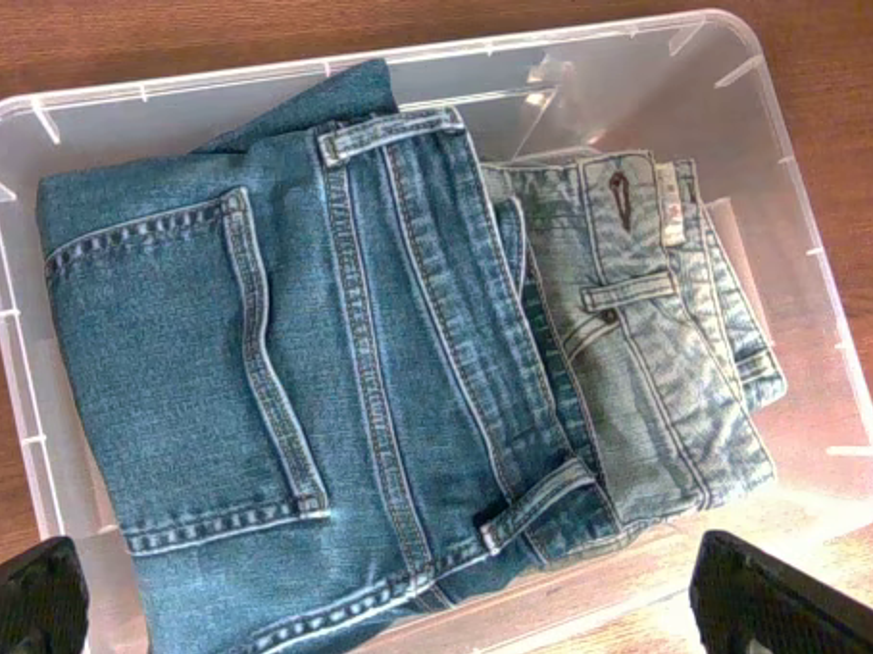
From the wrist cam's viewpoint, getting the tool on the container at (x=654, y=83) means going up.
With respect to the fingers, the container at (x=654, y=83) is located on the right.
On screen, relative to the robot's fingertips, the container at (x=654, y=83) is higher.
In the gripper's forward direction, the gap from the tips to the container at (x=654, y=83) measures 333 mm.
